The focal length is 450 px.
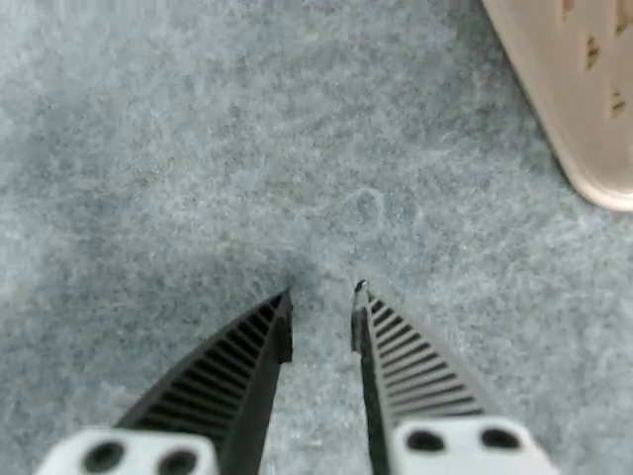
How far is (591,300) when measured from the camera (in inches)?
5.53

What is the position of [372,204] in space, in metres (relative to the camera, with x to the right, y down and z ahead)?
(0.019, -0.011, 0.154)

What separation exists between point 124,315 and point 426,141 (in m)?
0.123

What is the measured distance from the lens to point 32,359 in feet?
0.532

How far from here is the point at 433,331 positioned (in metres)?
0.145

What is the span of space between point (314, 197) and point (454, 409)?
0.092 meters

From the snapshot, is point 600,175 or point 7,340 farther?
point 7,340

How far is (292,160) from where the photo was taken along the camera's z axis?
0.160 metres

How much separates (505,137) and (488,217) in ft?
0.093

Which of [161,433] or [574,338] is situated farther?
[574,338]

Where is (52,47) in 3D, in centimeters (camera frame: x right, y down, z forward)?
(-10.6, -7.6, 18.0)

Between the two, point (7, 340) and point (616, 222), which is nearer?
point (616, 222)

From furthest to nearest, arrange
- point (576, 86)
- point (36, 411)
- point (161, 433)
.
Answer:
point (36, 411)
point (576, 86)
point (161, 433)

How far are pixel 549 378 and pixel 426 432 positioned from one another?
8.5cm

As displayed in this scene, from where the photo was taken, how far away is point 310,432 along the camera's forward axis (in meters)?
0.145

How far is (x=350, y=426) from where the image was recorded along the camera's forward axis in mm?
144

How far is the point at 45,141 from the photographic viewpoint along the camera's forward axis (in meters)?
0.174

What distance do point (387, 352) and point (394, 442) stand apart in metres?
0.027

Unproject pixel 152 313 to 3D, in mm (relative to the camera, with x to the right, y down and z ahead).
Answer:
(-58, 27, 159)

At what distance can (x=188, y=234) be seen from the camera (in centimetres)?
16.1

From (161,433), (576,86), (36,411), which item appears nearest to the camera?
(161,433)

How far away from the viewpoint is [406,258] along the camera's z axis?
14.9 cm

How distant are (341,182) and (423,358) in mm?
77
